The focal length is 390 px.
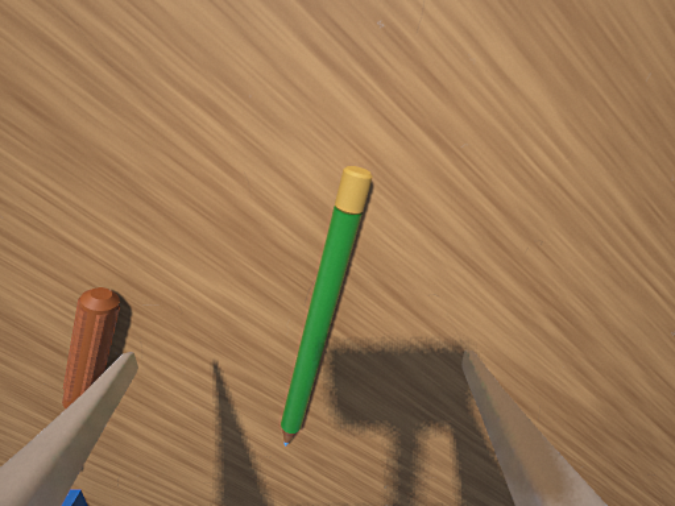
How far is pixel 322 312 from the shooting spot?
0.150 meters

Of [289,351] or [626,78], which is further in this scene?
[289,351]

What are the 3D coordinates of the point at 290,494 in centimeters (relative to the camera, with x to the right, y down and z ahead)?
(-2.7, 13.9, 22.3)

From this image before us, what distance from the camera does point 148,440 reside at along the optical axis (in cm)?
20.4

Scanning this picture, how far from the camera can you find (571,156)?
0.131m

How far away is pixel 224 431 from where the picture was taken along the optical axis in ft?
0.653

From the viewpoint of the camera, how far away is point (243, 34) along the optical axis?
0.116 m

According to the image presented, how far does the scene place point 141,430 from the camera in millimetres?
200

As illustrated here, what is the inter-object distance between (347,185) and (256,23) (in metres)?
0.055

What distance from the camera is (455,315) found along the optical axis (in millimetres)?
162

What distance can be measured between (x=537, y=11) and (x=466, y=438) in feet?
0.607

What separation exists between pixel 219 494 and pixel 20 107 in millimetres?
215

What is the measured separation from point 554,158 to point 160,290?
15.7 centimetres

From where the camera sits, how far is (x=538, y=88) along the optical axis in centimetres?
12.1

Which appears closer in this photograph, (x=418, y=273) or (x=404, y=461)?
(x=418, y=273)

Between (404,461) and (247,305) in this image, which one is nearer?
(247,305)

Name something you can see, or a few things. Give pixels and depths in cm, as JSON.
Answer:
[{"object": "screwdriver", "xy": [90, 341], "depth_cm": 15.6}, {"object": "pen", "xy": [326, 293], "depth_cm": 14.6}]

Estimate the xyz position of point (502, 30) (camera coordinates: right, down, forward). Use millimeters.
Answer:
(49, -65, 114)
